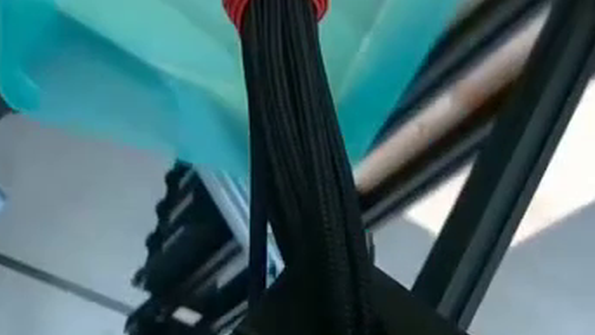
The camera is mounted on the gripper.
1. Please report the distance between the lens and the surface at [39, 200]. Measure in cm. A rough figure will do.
140 cm
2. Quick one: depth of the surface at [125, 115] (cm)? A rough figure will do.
30 cm
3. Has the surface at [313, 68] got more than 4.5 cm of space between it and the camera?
yep
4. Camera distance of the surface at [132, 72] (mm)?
331 mm
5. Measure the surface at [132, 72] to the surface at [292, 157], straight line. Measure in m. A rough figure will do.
0.27 m
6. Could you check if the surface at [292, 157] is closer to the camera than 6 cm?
nope
